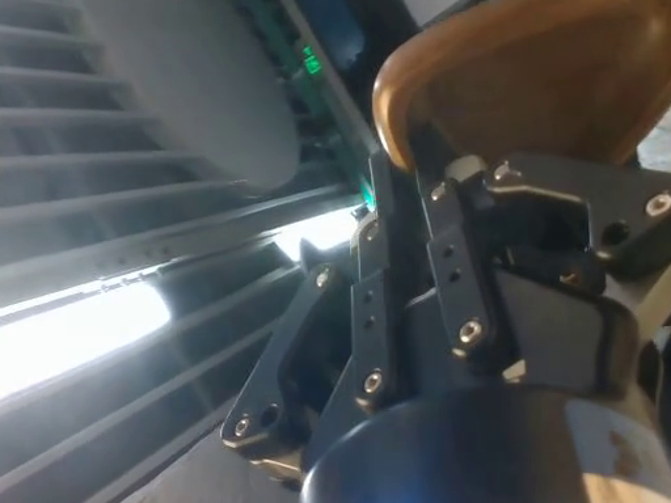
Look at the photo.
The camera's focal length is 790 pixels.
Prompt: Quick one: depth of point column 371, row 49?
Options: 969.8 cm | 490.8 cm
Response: 490.8 cm

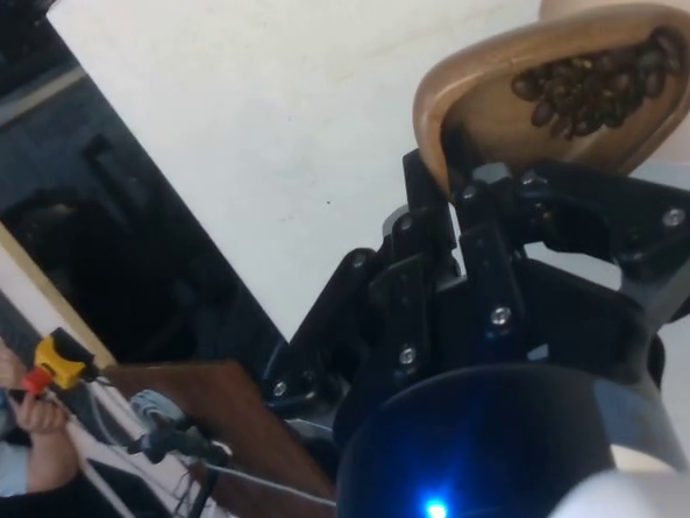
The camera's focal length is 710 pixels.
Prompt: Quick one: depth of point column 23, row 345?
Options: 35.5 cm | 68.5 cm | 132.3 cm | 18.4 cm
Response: 132.3 cm

